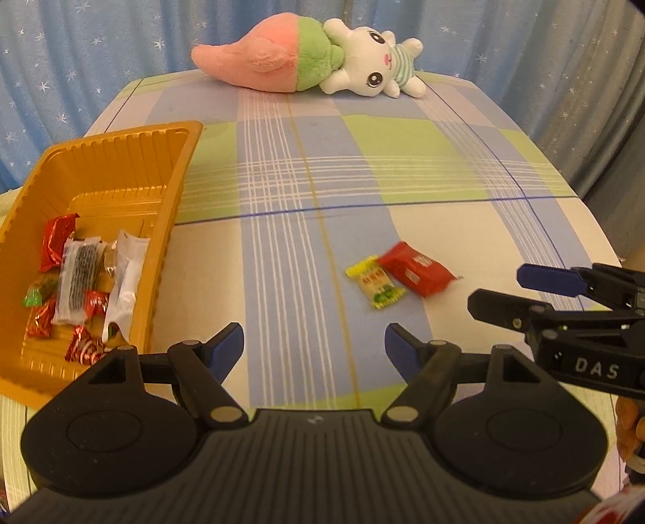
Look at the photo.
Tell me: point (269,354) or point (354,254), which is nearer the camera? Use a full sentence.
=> In the depth comparison of point (269,354) and point (354,254), the closer one is point (269,354).
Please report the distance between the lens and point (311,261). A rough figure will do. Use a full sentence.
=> From the lens, point (311,261) is about 261 millimeters away.
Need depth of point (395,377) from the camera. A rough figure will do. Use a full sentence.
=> Point (395,377) is at a depth of 207 millimeters.
